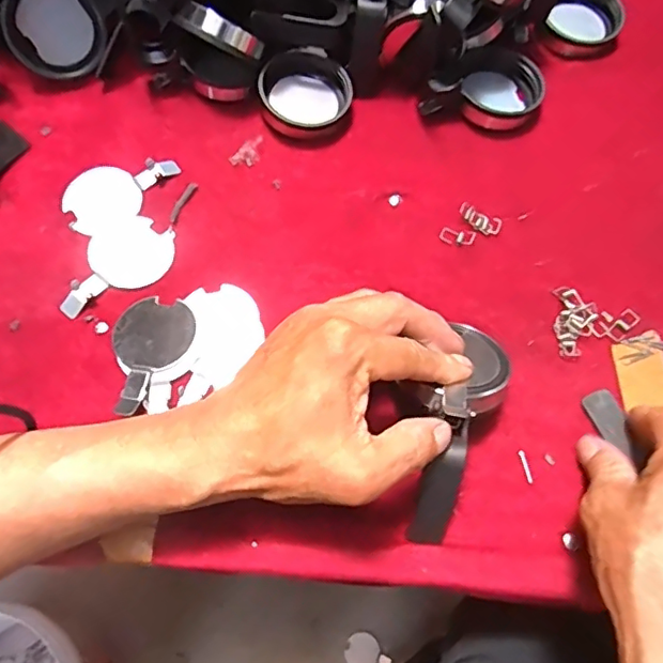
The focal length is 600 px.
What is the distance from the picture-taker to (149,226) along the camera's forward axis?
433 mm

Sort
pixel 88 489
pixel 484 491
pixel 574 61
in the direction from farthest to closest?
pixel 574 61, pixel 484 491, pixel 88 489

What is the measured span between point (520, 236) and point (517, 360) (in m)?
0.098

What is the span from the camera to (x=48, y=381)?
0.383 meters

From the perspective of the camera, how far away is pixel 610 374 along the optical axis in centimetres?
40.0

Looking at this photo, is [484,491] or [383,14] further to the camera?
[383,14]

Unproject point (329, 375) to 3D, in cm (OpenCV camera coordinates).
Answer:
(-0.1, 2.1, 28.7)

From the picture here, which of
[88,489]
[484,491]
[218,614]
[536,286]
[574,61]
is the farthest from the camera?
[218,614]

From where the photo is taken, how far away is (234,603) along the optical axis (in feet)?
3.272

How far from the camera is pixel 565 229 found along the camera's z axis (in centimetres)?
44.0

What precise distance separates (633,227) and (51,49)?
0.479m

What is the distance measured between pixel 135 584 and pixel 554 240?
2.816 ft

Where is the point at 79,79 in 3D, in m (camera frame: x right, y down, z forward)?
(-0.203, -0.203, 0.482)

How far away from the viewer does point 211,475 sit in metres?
0.291

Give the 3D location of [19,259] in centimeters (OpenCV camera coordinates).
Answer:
(-22.0, -5.1, 42.2)

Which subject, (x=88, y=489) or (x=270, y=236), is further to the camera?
(x=270, y=236)

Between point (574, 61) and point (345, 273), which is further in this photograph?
point (574, 61)

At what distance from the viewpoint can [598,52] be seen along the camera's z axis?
0.520 m

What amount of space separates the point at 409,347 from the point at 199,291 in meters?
0.171

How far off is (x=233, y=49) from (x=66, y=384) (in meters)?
0.272

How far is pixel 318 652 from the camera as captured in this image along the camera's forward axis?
1.005 metres

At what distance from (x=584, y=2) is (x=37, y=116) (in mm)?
466

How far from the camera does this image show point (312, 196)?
1.469ft
